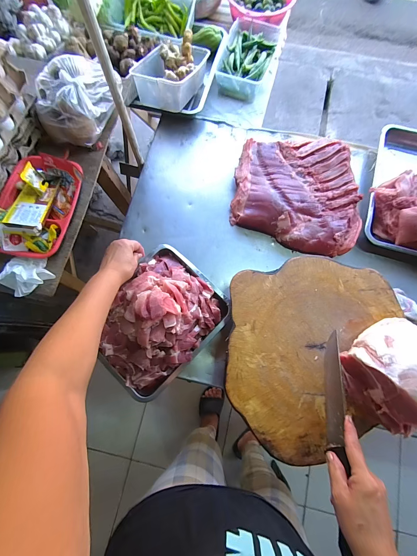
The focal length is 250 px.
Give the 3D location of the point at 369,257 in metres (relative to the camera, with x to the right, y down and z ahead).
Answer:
(0.441, -0.057, 0.687)

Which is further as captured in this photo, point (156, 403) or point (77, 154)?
point (156, 403)

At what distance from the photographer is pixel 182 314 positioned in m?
0.53

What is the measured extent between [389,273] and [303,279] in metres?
0.29

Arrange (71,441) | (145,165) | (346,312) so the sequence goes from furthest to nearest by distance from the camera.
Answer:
(145,165)
(346,312)
(71,441)

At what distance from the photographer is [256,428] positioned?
0.49 m

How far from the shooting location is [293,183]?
672 mm

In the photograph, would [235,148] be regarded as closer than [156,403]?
Yes

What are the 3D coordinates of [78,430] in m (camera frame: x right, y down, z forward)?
(-0.138, 0.161, 0.265)

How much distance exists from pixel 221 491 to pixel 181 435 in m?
0.80

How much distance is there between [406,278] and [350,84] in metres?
1.82

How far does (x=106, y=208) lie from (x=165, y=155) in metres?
0.90

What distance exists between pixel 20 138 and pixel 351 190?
0.79 m

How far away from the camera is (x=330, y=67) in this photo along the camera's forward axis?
5.867 feet

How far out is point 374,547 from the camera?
0.31m

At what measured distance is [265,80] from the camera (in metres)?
0.79

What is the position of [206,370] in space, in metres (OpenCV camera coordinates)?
(-0.006, 0.222, 0.606)

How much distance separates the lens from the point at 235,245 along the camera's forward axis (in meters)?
0.68

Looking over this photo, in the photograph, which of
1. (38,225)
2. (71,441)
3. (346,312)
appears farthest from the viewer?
(346,312)

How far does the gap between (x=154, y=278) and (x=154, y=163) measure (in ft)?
1.26

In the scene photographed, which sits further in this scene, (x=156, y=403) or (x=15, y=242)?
(x=156, y=403)

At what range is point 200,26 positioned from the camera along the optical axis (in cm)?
81.3

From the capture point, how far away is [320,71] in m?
1.77
